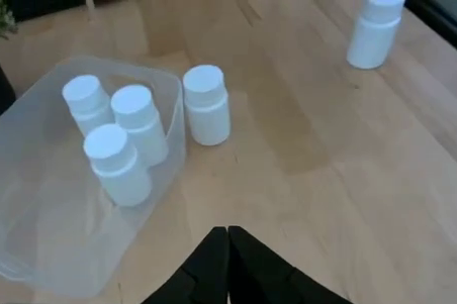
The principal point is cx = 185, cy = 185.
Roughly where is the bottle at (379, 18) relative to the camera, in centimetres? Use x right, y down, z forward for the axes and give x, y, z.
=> (18.8, -16.2, 31.4)
